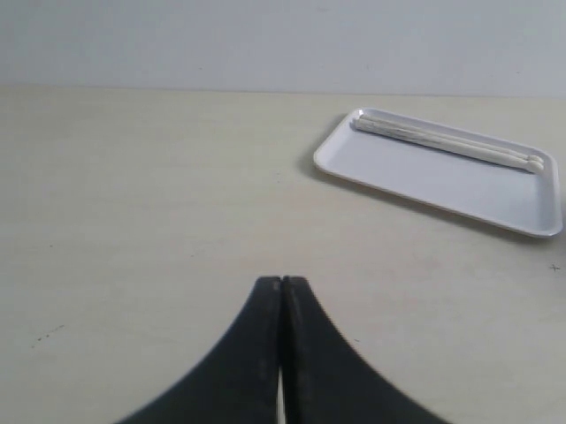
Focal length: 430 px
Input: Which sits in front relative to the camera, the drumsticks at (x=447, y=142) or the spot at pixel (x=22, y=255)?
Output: the spot at pixel (x=22, y=255)
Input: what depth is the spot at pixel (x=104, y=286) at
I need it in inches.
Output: approx. 13.3in
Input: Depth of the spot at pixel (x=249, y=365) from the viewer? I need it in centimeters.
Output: approx. 7.4cm
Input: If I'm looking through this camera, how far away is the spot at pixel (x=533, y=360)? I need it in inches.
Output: approx. 12.2in
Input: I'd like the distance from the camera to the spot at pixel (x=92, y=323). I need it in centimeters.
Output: approx. 31.0cm
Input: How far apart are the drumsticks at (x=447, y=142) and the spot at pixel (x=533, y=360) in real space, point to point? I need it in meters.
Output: approx. 0.309m
